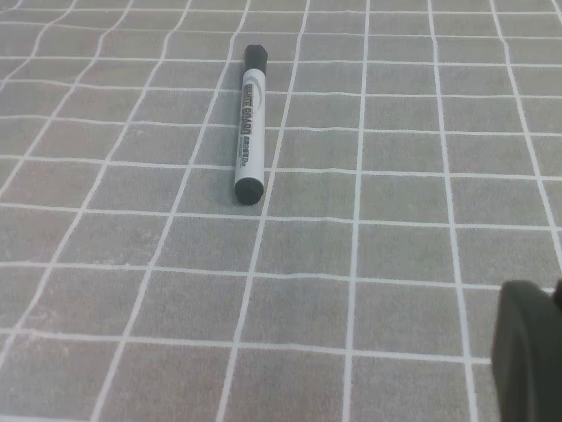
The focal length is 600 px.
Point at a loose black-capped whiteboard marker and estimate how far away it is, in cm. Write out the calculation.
Location: (250, 125)
Opposite edges: (239, 125), (264, 125)
Span in the image = 264 - 239 = 25 px
Physical span ≈ 1.4 cm
Distance from the camera = focal length · physical span / span in the image = 600 · 1.4 / 25 = 33.6 cm
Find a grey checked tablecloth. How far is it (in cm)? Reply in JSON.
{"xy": [400, 219], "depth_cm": 30.7}
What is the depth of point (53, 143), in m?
0.362
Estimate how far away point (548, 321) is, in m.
0.096
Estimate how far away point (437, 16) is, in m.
0.471
